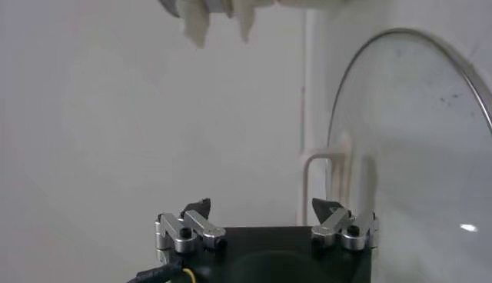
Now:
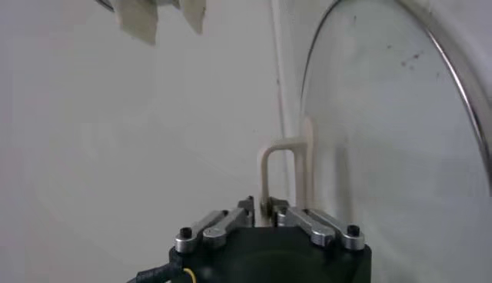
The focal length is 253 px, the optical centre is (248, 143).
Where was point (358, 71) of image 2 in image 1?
[397, 98]
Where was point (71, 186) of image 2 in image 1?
[97, 167]
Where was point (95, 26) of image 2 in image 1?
[138, 20]
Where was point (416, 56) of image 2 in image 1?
[455, 96]
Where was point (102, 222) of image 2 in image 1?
[122, 204]
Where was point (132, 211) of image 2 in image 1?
[151, 197]
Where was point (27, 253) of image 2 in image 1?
[50, 224]
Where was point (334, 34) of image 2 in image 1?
[376, 61]
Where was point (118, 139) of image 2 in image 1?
[146, 128]
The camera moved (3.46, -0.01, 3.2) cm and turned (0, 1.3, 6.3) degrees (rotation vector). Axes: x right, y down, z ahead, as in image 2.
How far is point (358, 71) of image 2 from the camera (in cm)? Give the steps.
Match in image 1: (397, 98)
Lens distortion: small
Without the rotation = (397, 98) rotated by (0, -1.3, -6.3) degrees = (384, 83)
Disparity in x = 384 - 358 = 26 px
Pixels from centre = 384 - 248 = 136 px
Depth = (focal length * move right - pixels from centre * move ahead) / disparity = (253 * 3.46 - 136 * 3.2) / 26 = (875.38 - 435.2) / 26 = 440.18 / 26 = 16.9 cm
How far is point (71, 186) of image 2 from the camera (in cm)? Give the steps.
Match in image 1: (97, 167)
Lens distortion: small
Without the rotation = (97, 167) rotated by (0, -1.3, -6.3) degrees = (93, 184)
Disparity in x = 93 - 71 = 22 px
Pixels from centre = 93 - 248 = -155 px
Depth = (focal length * move right - pixels from centre * move ahead) / disparity = (253 * 3.46 - (-155) * 3.2) / 22 = (875.38 - (-496)) / 22 = 1371.38 / 22 = 62.3 cm
